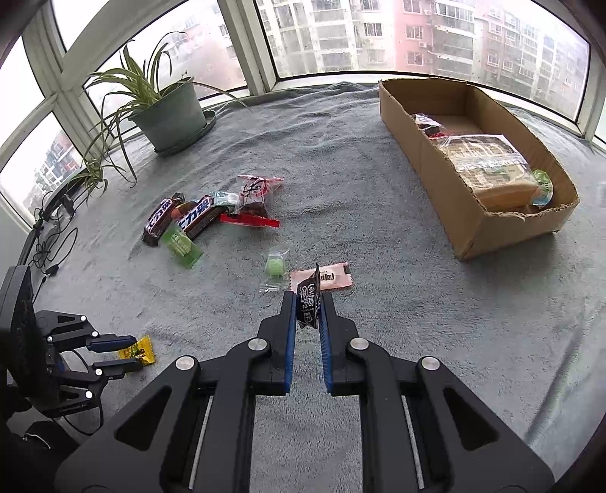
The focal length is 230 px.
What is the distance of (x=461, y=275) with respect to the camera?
0.162 meters

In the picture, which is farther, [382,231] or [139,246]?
[139,246]

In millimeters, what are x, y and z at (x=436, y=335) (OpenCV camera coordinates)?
(98, 70, 142)

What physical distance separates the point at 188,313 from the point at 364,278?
162mm

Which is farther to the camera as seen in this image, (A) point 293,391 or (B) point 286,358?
(A) point 293,391

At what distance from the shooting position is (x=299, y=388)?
0.467ft

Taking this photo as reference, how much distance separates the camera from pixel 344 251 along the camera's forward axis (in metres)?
0.198

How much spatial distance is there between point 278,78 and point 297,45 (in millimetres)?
92

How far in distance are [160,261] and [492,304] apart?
0.337 metres

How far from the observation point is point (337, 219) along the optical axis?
0.714 feet

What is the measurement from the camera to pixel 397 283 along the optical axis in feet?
0.565

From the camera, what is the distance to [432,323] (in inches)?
5.83

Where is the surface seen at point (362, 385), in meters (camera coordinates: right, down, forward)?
(0.019, 0.048, 0.065)

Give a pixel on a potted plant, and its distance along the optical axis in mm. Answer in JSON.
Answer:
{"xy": [167, 110], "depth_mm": 311}

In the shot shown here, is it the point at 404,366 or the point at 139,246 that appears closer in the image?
the point at 404,366

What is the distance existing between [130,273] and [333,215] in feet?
0.851

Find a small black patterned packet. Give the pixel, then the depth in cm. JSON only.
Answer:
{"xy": [310, 300], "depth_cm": 11.1}

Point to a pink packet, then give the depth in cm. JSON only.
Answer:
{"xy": [333, 279], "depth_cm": 18.2}

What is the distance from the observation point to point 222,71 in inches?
16.48

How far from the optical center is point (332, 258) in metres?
0.196

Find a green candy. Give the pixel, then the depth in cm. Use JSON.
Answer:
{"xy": [275, 267], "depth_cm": 19.1}

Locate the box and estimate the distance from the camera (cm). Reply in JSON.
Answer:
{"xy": [424, 152], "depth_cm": 18.5}
